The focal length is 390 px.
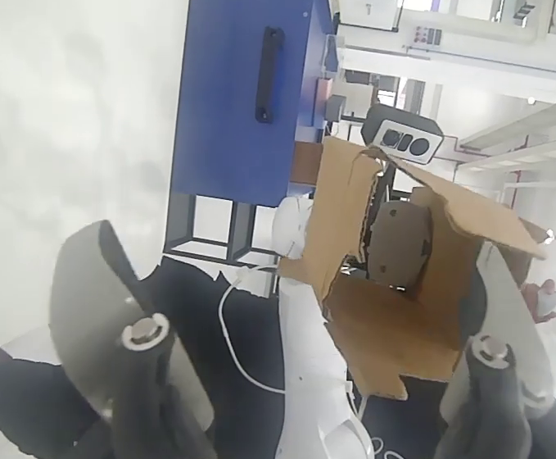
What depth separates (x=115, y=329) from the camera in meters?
0.086

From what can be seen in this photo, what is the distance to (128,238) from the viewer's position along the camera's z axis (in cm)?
49.0

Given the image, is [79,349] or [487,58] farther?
[487,58]

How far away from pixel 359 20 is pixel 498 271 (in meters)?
6.809

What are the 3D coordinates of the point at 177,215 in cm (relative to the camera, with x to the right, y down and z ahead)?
(-50.7, -7.2, 207.3)

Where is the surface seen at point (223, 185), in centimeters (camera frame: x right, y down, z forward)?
(-8.6, -7.1, 65.7)

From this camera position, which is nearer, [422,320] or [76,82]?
[422,320]

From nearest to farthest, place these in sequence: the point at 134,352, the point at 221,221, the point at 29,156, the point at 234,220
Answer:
the point at 134,352 < the point at 29,156 < the point at 234,220 < the point at 221,221

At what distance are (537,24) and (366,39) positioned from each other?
2.449m

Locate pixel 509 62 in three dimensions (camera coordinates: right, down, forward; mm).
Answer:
(3303, -2402, 5297)

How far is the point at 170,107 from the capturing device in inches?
21.44

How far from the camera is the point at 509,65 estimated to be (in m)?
5.300

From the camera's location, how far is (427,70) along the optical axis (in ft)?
19.219

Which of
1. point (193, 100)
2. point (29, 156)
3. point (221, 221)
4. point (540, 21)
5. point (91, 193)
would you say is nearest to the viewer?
point (29, 156)

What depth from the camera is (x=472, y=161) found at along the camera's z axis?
7182 mm

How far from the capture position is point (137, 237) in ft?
1.698

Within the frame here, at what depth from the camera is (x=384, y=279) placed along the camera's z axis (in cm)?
26.0

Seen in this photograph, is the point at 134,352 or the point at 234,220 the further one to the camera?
the point at 234,220

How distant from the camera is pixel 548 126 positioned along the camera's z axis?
6.222 m

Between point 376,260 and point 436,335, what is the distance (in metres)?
0.077

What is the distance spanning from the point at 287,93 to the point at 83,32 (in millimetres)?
329

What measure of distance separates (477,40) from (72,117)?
251.64 inches

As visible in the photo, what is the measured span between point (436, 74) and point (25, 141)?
21.561 ft
